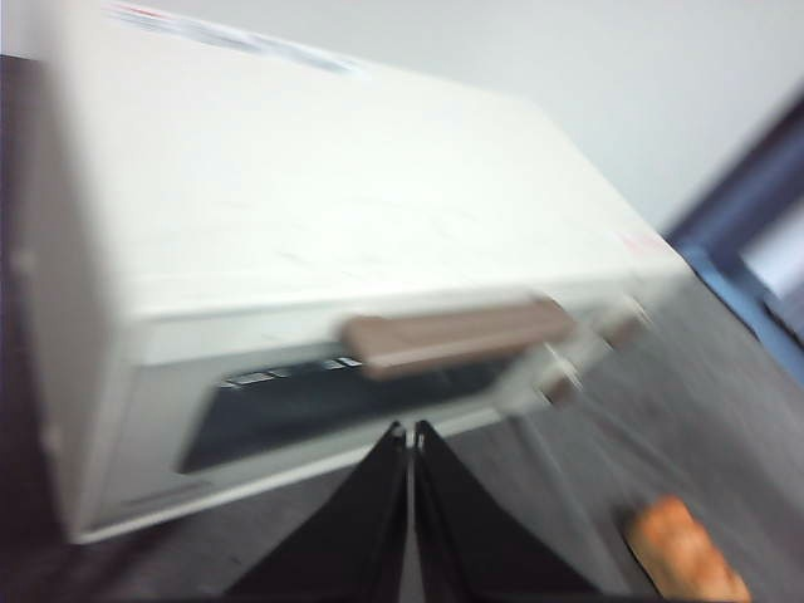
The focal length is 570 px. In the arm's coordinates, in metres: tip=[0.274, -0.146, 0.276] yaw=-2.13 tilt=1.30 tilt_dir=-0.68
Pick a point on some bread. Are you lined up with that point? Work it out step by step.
Bread: pixel (681, 548)
Spot straight below the gripper: (346, 544)
Error right in the picture ~ 0.322 m
Error up in the picture ~ 0.158 m
Picture right, in the arm's axes = (cos(yaw), sin(yaw)) = (cos(-2.13), sin(-2.13)) = (-0.531, -0.848)
Picture up, in the arm's axes = (-sin(yaw), cos(yaw)) = (0.848, -0.531)
Move = error right * picture right + error up * picture up = 0.322 * (-0.531, -0.848) + 0.158 * (0.848, -0.531) = (-0.037, -0.357) m
Target = tip + move = (0.274, -0.146) + (-0.037, -0.357) = (0.237, -0.503) m
Distance to move = sqrt((-0.037)**2 + (-0.357)**2) = 0.359 m
Lined up (within 0.02 m)? 0.359 >= 0.02, so no
